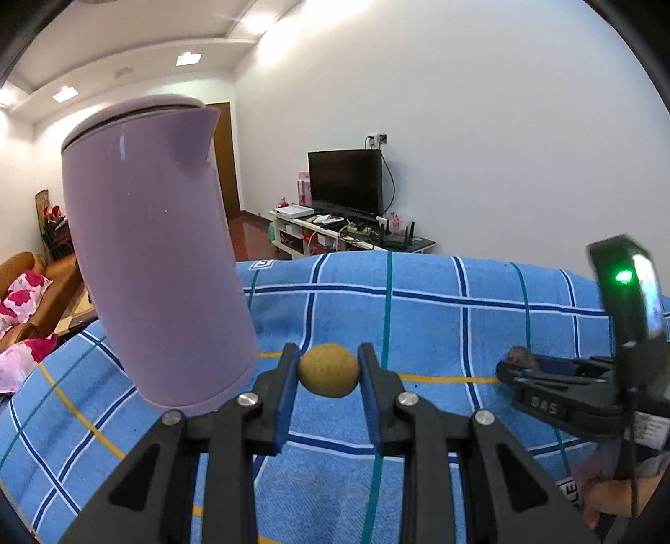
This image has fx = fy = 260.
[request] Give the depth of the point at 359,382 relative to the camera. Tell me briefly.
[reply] About 10.9 cm from the camera.
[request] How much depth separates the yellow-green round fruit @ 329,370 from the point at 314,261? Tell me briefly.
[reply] 18.5 cm behind.
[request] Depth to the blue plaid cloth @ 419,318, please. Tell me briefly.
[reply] Maybe 22.9 cm.
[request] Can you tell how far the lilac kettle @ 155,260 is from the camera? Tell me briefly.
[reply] Approximately 12.5 cm.
